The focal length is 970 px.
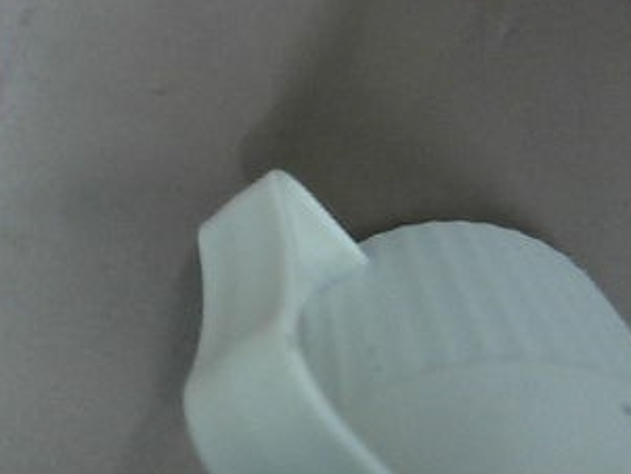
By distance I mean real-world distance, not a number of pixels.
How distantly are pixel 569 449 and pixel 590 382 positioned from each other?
18mm

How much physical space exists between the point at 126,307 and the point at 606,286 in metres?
0.103

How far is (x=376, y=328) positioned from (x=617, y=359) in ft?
0.121

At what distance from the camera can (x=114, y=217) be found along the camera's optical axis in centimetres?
19.7

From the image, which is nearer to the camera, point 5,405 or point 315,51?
point 315,51

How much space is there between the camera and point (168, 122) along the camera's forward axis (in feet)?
0.619

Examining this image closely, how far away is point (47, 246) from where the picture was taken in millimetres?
198

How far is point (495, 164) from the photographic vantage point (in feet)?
0.657

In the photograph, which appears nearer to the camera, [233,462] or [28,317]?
[233,462]

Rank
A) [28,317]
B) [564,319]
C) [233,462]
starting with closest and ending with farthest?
[233,462] < [564,319] < [28,317]

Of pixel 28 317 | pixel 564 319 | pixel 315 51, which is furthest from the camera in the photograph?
pixel 28 317

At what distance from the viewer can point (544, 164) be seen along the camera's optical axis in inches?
7.92

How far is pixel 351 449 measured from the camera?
0.125 meters

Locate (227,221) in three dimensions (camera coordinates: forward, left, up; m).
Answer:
(0.185, 0.017, 0.003)

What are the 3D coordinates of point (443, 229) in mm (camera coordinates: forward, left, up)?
(196, -25, 2)

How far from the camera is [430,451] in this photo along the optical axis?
0.131 m

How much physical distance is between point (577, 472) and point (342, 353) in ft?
0.141

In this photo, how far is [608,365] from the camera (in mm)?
153

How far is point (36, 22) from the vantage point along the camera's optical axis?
6.95 inches

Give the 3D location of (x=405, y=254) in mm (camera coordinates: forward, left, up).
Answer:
(184, -17, -3)

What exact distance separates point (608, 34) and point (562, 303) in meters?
0.055

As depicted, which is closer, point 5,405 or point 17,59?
point 17,59

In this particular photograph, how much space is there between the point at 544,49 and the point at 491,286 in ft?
0.164
